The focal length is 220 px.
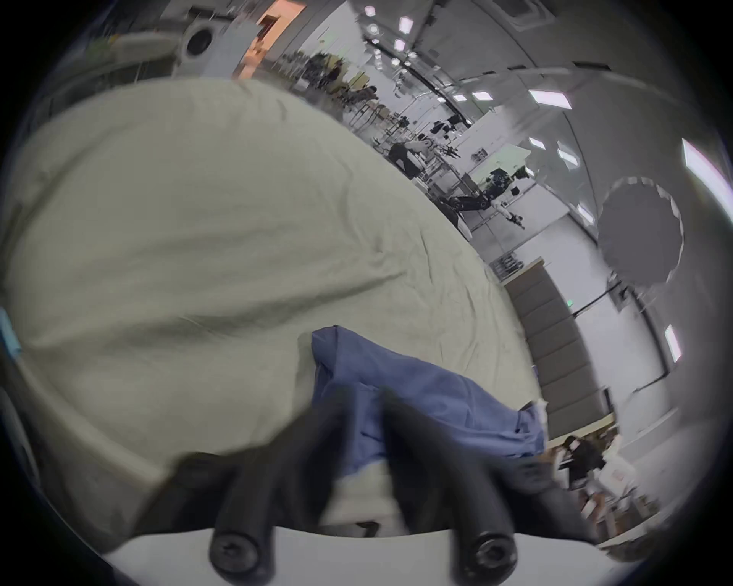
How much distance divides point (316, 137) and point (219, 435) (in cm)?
62.6

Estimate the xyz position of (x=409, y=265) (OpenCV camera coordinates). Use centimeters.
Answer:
(7.9, -5.3, 39.2)

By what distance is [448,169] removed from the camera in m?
3.470

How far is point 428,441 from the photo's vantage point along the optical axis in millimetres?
63

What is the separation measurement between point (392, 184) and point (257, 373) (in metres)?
0.704

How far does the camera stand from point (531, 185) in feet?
8.858

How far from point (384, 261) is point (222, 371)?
0.268 metres

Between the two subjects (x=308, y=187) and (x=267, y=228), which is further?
(x=308, y=187)

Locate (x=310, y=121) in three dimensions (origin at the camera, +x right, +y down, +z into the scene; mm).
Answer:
(-181, -558, 540)

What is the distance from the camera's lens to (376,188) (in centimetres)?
52.2

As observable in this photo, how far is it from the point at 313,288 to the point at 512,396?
2.094 ft

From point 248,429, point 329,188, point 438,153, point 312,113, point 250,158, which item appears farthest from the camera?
point 438,153

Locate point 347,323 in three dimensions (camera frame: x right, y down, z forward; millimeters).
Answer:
(-20, 30, 216)

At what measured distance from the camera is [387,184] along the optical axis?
61.9cm

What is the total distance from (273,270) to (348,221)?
177 mm

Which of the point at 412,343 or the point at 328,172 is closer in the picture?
the point at 412,343

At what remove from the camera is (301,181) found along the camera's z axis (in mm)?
303

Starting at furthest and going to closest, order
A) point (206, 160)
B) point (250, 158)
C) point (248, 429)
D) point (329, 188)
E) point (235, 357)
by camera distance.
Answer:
point (329, 188), point (250, 158), point (206, 160), point (235, 357), point (248, 429)

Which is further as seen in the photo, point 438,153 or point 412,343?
point 438,153

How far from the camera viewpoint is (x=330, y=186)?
35.3 centimetres

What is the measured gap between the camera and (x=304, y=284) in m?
0.205

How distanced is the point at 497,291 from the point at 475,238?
110.28 inches

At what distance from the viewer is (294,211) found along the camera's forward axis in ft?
0.827
